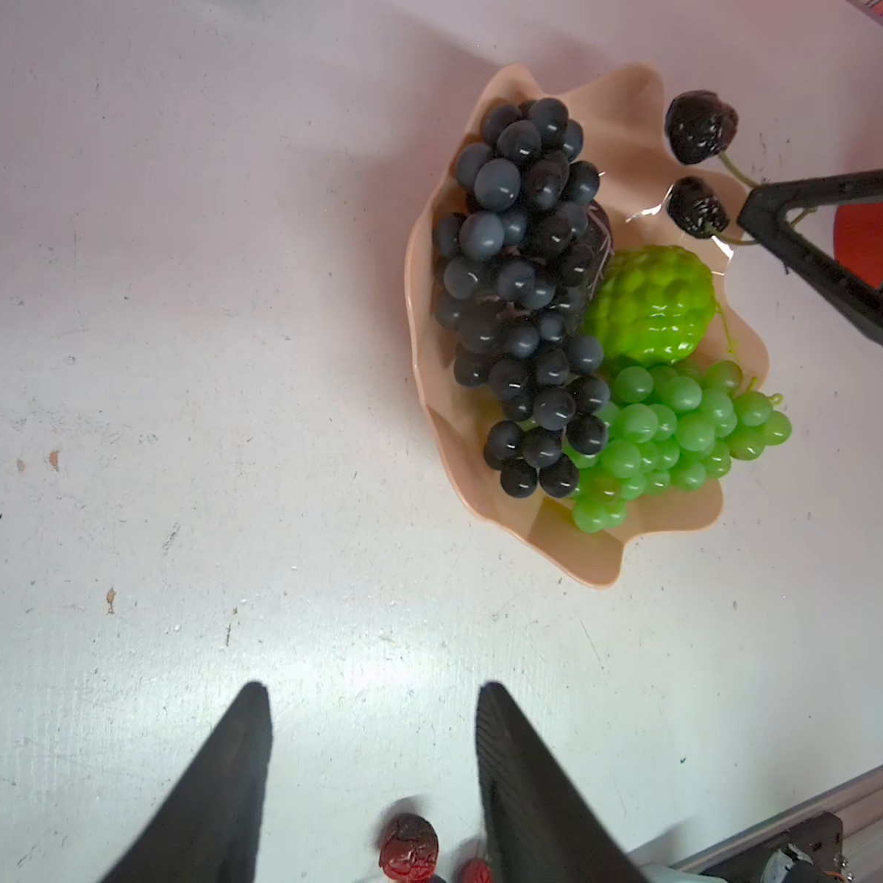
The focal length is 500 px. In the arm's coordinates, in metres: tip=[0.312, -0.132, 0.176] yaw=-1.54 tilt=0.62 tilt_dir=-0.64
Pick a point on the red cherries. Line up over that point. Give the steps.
Red cherries: at (408, 848)
Spot straight below the gripper: (228, 548)
Gap right in the picture ~ 0.093 m
Gap up in the picture ~ -0.159 m
Picture right, in the arm's axes = (cos(yaw), sin(yaw)) = (cos(-1.54), sin(-1.54)) = (0.031, -1.000)
Picture up, in the arm's axes = (-sin(yaw), cos(yaw)) = (1.000, 0.031)
Move = gap right * picture right + gap up * picture up = 0.093 * (0.031, -1.000) + (-0.159) * (1.000, 0.031) = (-0.156, -0.098) m
Target = tip + move = (0.312, -0.132) + (-0.156, -0.098) = (0.156, -0.230) m
Distance to move = sqrt((-0.156)**2 + (-0.098)**2) = 0.184 m
Lined up already (within 0.02 m)? 0.184 >= 0.02, so no
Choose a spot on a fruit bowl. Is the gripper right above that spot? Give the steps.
Fruit bowl: at (603, 562)
Spot straight below the gripper: (228, 548)
Gap right in the picture ~ 0.184 m
Gap up in the picture ~ -0.012 m
Picture right, in the arm's axes = (cos(yaw), sin(yaw)) = (cos(-1.54), sin(-1.54)) = (0.031, -1.000)
Picture up, in the arm's axes = (-sin(yaw), cos(yaw)) = (1.000, 0.031)
Move = gap right * picture right + gap up * picture up = 0.184 * (0.031, -1.000) + (-0.012) * (1.000, 0.031) = (-0.006, -0.184) m
Target = tip + move = (0.312, -0.132) + (-0.006, -0.184) = (0.306, -0.316) m
Distance to move = sqrt((-0.006)**2 + (-0.184)**2) = 0.184 m
Lined up (within 0.02 m)? 0.184 >= 0.02, so no
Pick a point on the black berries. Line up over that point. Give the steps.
Black berries: at (700, 126)
Spot straight below the gripper: (228, 548)
Gap right in the picture ~ 0.176 m
Gap up in the picture ~ 0.175 m
Picture right, in the arm's axes = (cos(yaw), sin(yaw)) = (cos(-1.54), sin(-1.54)) = (0.031, -1.000)
Picture up, in the arm's axes = (-sin(yaw), cos(yaw)) = (1.000, 0.031)
Move = gap right * picture right + gap up * picture up = 0.176 * (0.031, -1.000) + 0.175 * (1.000, 0.031) = (0.180, -0.171) m
Target = tip + move = (0.312, -0.132) + (0.180, -0.171) = (0.492, -0.303) m
Distance to move = sqrt(0.180**2 + (-0.171)**2) = 0.248 m
Lined up already (within 0.02 m)? 0.248 >= 0.02, so no
